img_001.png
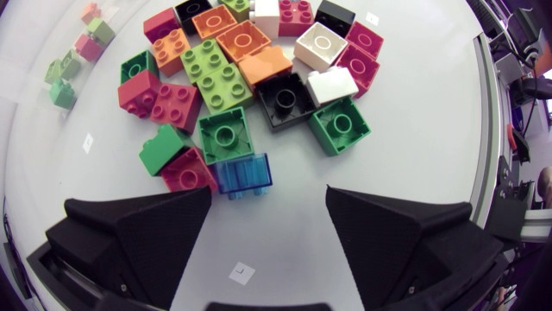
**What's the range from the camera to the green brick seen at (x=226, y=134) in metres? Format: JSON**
{"answer_m": 0.129}

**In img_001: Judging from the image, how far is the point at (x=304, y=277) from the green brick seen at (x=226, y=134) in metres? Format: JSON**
{"answer_m": 0.126}

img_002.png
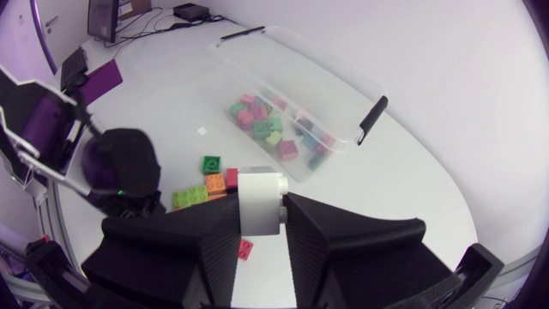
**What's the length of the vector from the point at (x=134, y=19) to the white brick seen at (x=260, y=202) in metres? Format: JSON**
{"answer_m": 1.494}

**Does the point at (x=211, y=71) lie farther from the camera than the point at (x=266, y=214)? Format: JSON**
{"answer": true}

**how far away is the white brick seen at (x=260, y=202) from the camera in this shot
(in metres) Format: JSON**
{"answer_m": 0.089}

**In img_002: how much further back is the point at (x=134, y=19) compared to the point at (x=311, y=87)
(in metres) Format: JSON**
{"answer_m": 0.496}

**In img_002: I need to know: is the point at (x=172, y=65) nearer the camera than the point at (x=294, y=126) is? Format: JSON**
{"answer": false}

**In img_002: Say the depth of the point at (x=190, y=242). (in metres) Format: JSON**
{"answer_m": 0.040}

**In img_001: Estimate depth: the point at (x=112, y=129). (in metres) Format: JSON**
{"answer_m": 0.145}

